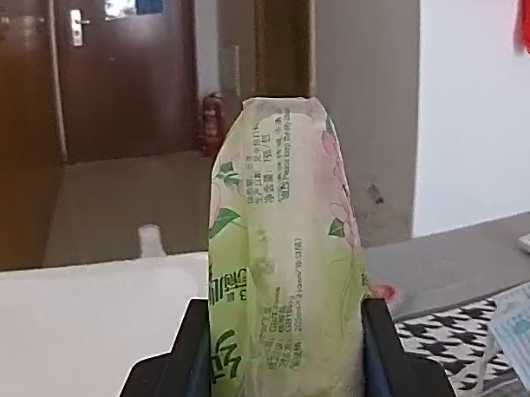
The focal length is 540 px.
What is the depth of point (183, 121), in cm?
395.7
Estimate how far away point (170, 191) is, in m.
3.20
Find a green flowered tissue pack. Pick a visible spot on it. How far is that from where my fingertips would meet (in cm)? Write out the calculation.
Where the fingertips would meet: at (284, 314), depth ≈ 13.1 cm
Green flowered tissue pack: at (286, 265), depth ≈ 10.3 cm
Forward = object depth - fingertip depth = 10.3 - 13.1 = -2.8 cm
Right of the fingertips ≈ 0.1 cm
Down from the fingertips ≈ -1.7 cm
Total distance = √(forward² + right² + down²) = √((-2.8)² + 0.1² + (-1.7)²) = 3.3 cm
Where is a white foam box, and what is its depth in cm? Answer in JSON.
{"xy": [39, 354], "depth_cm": 21.9}
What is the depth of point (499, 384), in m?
0.41
